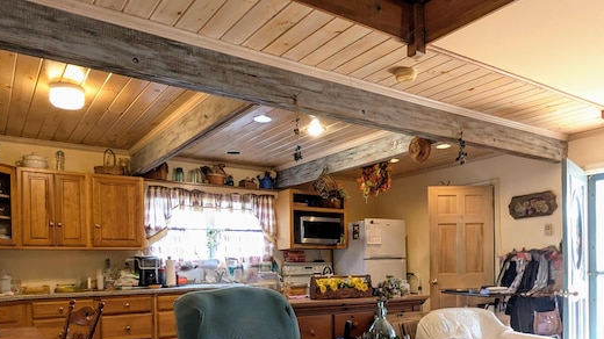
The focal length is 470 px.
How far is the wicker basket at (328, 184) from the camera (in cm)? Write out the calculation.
Endpoints: (319, 175), (338, 197)
True span ≈ 25.6 cm
Apparent span = √((338 - 319)² + (197 - 175)²) = 29 px
Depth = focal length × true span / apparent span = 470 × 25.6 / 29 = 414.9 cm
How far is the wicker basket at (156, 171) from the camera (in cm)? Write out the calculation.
Endpoints: (143, 175), (167, 175)
True span ≈ 28.0 cm
Apparent span = 167 - 143 = 24 px
Depth = focal length × true span / apparent span = 470 × 28.0 / 24 = 548.3 cm
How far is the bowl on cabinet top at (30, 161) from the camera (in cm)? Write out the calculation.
Endpoints: (16, 161), (48, 166)
True span ≈ 32.5 cm
Apparent span = √((48 - 16)² + (166 - 161)²) = 32 px
Depth = focal length × true span / apparent span = 470 × 32.5 / 32 = 477.3 cm
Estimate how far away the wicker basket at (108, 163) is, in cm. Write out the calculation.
Endpoints: (94, 166), (124, 166)
True span ≈ 33.1 cm
Apparent span = 124 - 94 = 30 px
Depth = focal length × true span / apparent span = 470 × 33.1 / 30 = 518.6 cm
